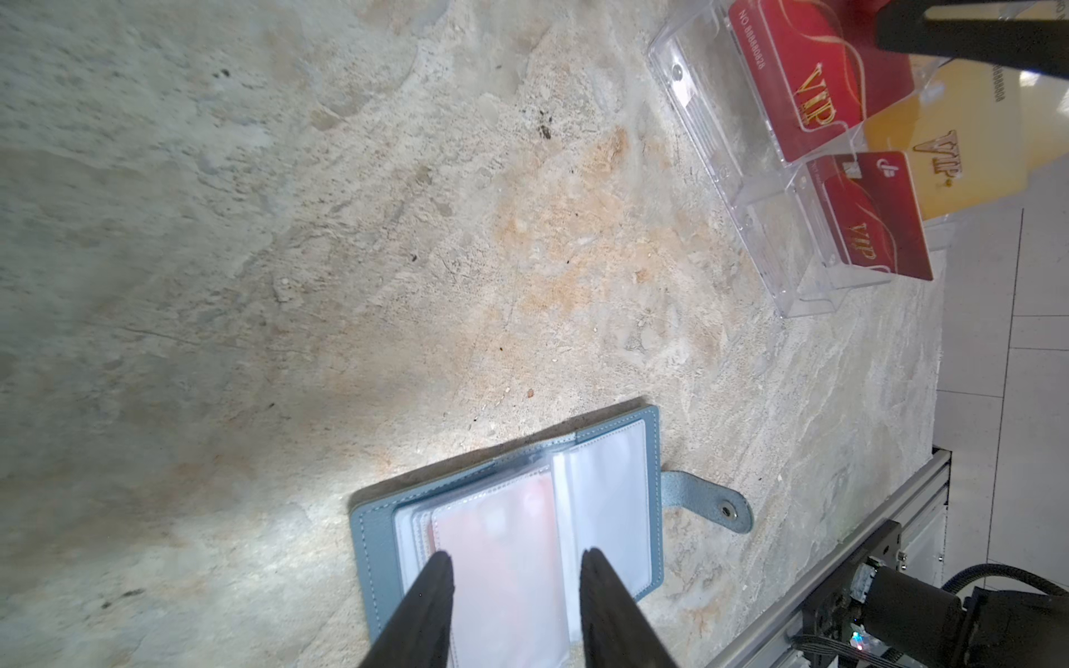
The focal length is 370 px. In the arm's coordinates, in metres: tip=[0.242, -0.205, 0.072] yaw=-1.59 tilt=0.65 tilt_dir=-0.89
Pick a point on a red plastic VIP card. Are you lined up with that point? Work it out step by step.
Red plastic VIP card: at (863, 184)
Going straight down, the gripper lands at: (434, 486)
Gap right in the image: about 0.235 m
Gap up in the image: about 0.133 m
Image right, in the arm's axes = (cos(yaw), sin(yaw)) = (cos(-1.59), sin(-1.59)) = (-0.019, -1.000)
Image up, in the arm's axes = (-sin(yaw), cos(yaw)) = (1.000, -0.019)
Move = gap right * image right + gap up * image up = 0.235 * (-0.019, -1.000) + 0.133 * (1.000, -0.019) = (0.129, -0.238) m
New position = tip + move = (0.242, -0.205) + (0.129, -0.238) = (0.371, -0.443) m
Length of the move = sqrt(0.129^2 + (-0.238)^2) = 0.271 m
Lined up (within 0.02 m)? 0.271 >= 0.02, so no
